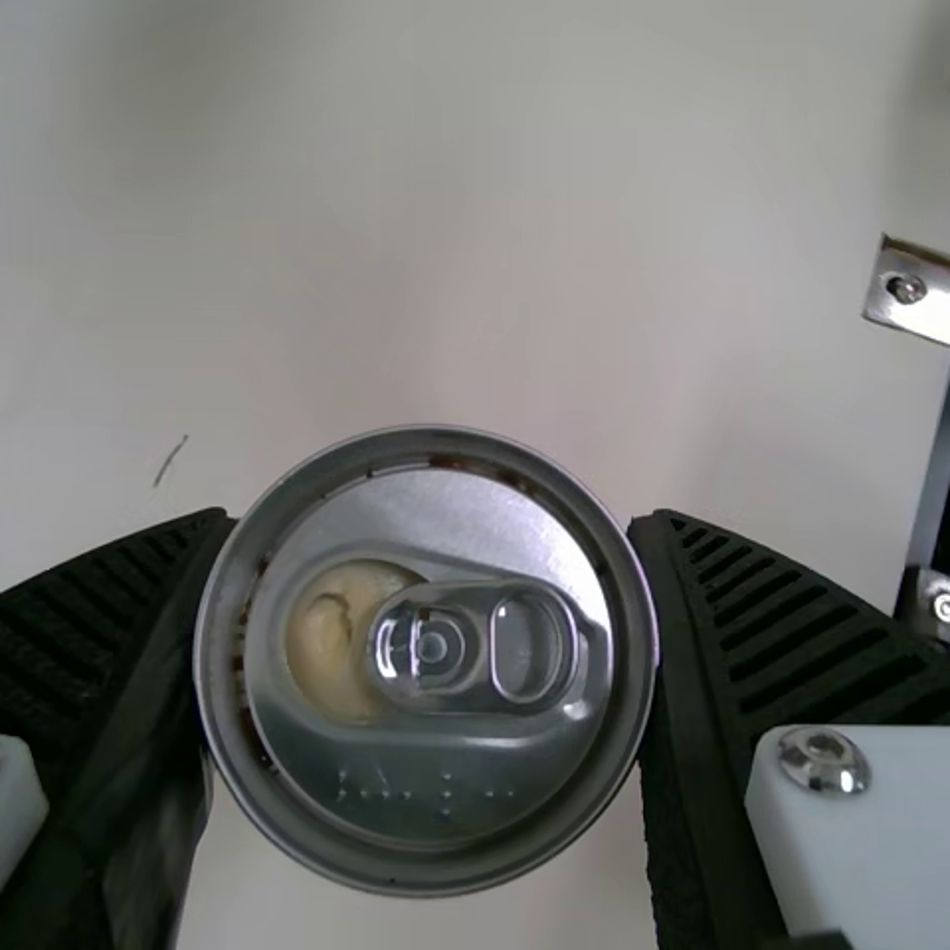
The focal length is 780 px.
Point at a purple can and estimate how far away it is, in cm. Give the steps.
Pixel: (424, 804)
Endpoints: (401, 896), (448, 427)
Span in the image = √((448 - 401)² + (896 - 427)²) = 471 px
Real span ≈ 5.9 cm
Distance from the camera = focal length × real span / span in the image = 780 × 5.9 / 471 = 9.8 cm
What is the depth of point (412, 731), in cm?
9.6
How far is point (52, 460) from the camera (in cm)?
29.5
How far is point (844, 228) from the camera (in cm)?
31.8
